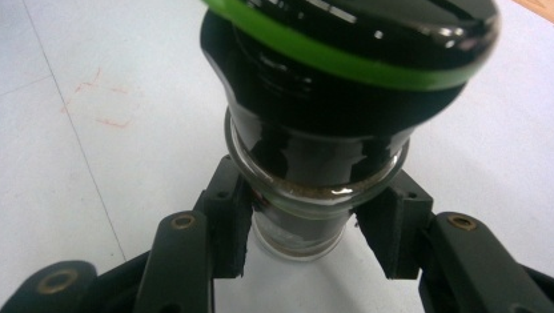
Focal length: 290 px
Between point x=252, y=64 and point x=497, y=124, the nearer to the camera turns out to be point x=252, y=64.
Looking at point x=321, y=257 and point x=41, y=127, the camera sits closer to point x=321, y=257.
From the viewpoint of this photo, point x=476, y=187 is 0.141 m away.
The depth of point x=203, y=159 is 0.150 m.
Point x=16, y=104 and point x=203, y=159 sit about 0.119 m from each other.
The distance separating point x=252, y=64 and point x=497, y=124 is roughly 0.169 m.
